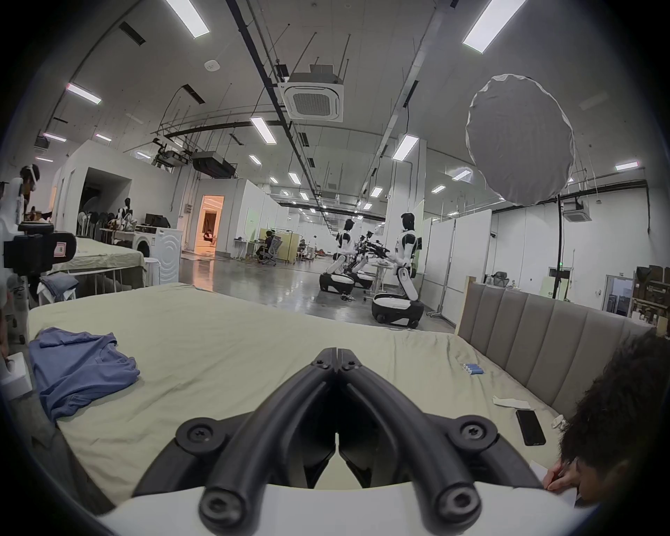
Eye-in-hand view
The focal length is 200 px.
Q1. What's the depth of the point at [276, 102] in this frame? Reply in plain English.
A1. The point at [276, 102] lies at roughly 2.93 m from the camera.

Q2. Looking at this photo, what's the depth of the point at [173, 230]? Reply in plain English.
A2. The point at [173, 230] is at a depth of 2.21 m.

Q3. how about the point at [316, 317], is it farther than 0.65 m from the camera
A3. yes

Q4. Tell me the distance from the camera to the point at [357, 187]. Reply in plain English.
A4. Relative to the camera, the point at [357, 187] sits at a depth of 8.87 m.

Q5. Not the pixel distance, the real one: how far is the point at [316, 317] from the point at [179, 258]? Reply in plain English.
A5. Between the point at [316, 317] and the point at [179, 258], the distance is 2.66 m.

